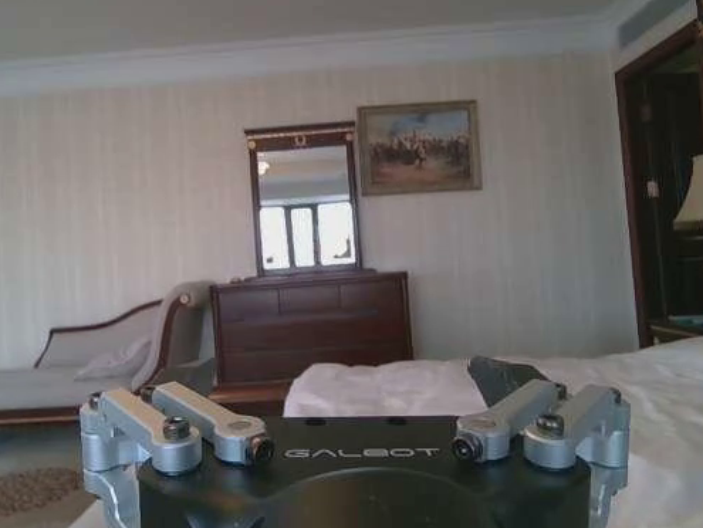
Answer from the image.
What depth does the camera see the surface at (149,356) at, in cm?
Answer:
The camera is 299.8 cm from the surface at (149,356).
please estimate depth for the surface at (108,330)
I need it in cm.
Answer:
It's roughly 355.9 cm from the lens.
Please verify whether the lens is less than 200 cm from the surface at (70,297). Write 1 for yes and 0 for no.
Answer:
0
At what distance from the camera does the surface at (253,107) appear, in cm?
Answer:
Roughly 371.5 cm from the viewpoint.
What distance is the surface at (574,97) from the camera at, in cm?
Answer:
The surface at (574,97) sits about 380.4 cm away.
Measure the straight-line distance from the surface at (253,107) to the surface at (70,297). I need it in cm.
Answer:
Around 178.4 cm, point to point.
